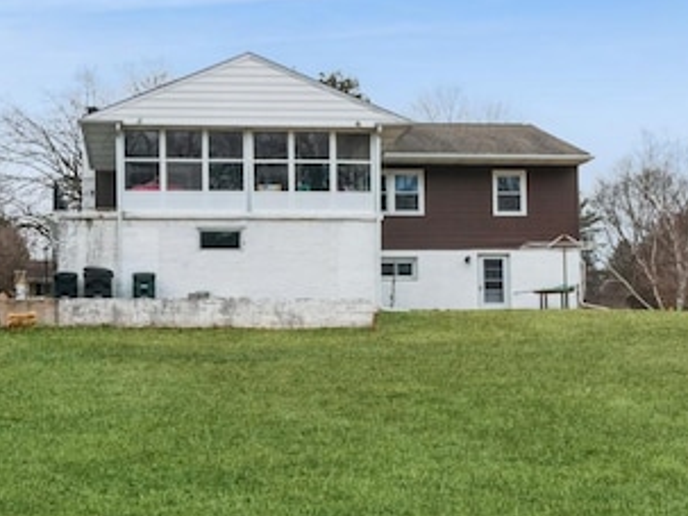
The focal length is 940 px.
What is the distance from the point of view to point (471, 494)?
6.71m

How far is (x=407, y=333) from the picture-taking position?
1652 cm

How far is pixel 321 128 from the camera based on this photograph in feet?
65.5

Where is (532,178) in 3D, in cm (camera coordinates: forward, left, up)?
(2529, -482, 202)

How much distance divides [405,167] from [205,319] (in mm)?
9448

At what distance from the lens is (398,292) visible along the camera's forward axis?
80.3ft

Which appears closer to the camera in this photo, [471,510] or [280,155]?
[471,510]

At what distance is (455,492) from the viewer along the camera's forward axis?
6.76m

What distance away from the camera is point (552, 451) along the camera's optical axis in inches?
314

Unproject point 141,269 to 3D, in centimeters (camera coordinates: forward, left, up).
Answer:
(1922, 417, -23)

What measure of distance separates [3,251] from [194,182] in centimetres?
2432

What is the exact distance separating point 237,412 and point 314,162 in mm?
11451

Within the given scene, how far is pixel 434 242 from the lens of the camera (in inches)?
966

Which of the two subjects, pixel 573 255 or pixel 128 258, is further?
pixel 573 255

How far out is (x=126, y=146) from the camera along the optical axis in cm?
1948

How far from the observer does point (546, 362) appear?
1286cm

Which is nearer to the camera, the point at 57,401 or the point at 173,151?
the point at 57,401

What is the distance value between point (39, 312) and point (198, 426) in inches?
348

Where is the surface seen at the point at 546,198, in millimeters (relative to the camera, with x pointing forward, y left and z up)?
(25283, -5171, 1491)

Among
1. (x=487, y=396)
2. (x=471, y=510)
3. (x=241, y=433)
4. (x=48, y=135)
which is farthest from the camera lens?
(x=48, y=135)

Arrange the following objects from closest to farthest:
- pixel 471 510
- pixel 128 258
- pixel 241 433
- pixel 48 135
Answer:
pixel 471 510
pixel 241 433
pixel 128 258
pixel 48 135

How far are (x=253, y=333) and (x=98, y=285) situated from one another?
4.03 meters

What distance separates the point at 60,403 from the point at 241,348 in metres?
4.89
